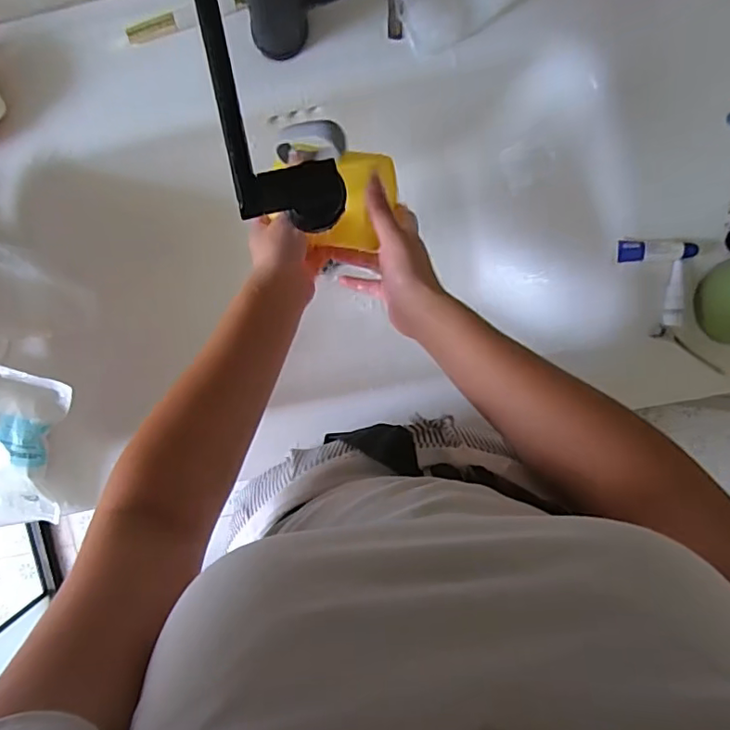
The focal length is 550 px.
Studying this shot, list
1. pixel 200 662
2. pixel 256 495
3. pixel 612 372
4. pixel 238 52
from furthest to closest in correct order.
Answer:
1. pixel 612 372
2. pixel 238 52
3. pixel 256 495
4. pixel 200 662

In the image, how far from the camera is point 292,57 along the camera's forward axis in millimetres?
558

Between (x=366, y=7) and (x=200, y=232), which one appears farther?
(x=200, y=232)

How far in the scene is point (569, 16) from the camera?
0.570 metres

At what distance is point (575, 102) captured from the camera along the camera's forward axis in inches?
23.14

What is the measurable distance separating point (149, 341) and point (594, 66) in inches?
20.79

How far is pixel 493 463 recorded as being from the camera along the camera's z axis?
1.318 feet

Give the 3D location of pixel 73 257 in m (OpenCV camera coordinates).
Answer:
(-0.306, -0.109, 0.560)

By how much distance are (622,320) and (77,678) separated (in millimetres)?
561

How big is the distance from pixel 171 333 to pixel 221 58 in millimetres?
348

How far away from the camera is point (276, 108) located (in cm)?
57.3

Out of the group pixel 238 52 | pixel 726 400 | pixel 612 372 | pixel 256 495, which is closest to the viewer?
pixel 256 495

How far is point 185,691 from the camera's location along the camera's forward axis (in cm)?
15.8

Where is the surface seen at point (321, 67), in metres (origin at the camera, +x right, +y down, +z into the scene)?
(-0.047, -0.281, 0.568)

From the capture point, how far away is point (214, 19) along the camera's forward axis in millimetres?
389

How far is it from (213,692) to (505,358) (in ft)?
1.053

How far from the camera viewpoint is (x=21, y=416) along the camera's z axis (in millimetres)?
490

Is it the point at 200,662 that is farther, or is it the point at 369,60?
the point at 369,60

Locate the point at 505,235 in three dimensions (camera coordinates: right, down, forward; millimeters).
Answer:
(155, -141, 666)

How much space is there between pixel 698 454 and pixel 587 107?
117.7cm

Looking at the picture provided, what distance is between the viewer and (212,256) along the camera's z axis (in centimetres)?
70.7

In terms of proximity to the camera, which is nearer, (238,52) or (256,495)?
(256,495)

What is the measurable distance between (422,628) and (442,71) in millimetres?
541
